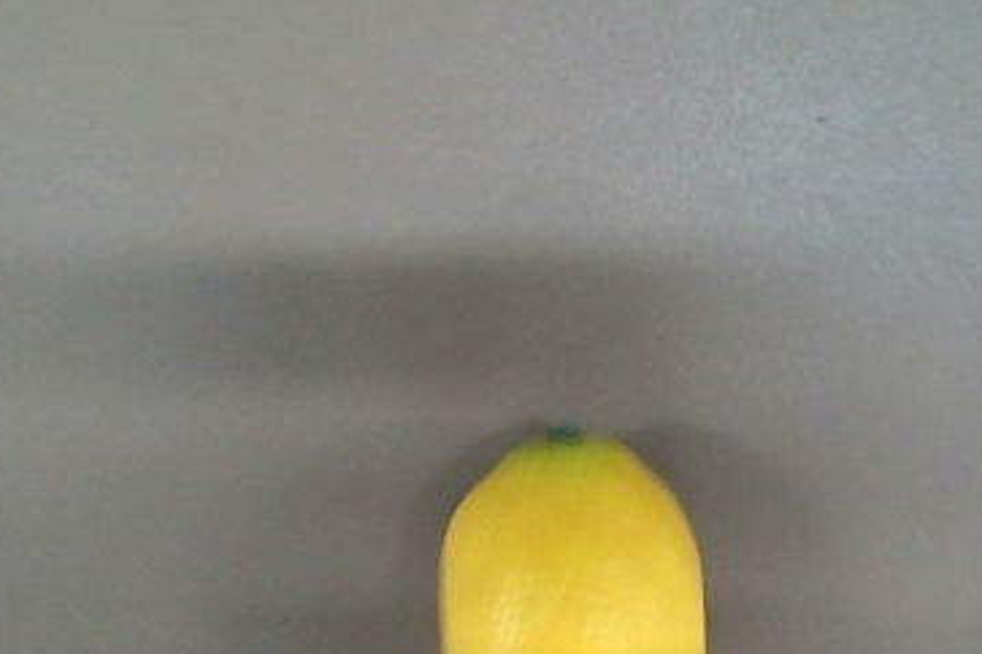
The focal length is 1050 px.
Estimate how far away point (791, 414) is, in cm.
25.4
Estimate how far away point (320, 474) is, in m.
0.265
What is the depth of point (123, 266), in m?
0.256
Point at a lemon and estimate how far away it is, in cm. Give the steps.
Position in the image: (569, 563)
Edges: (442, 631), (704, 631)
Size in pixels = 704 − 442 = 262 px
True size ≈ 5.5 cm
Depth = focal length × true size ÷ size in pixels = 1050 × 5.5 ÷ 262 = 22.0 cm
